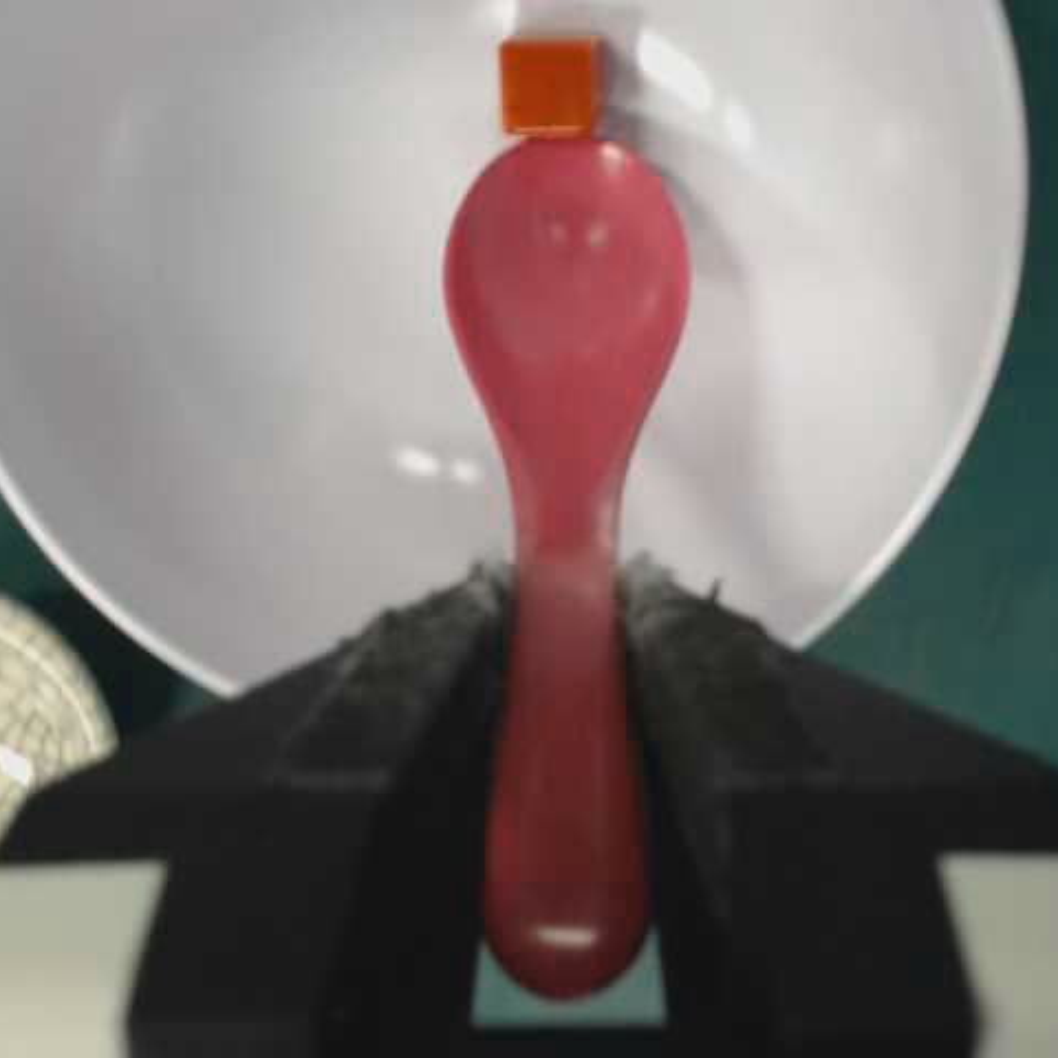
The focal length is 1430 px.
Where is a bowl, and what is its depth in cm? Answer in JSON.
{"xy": [832, 397], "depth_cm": 23.9}
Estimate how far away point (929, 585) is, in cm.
28.7
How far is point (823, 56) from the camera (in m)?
0.233
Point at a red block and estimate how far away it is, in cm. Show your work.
Location: (549, 82)
Edge pixels: (501, 88), (605, 88)
Apparent size = 605 - 501 = 104 px
Real size ≈ 1.7 cm
Distance from the camera = focal length * real size / apparent size = 1430 * 1.7 / 104 = 23.4 cm
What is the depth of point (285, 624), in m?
0.229
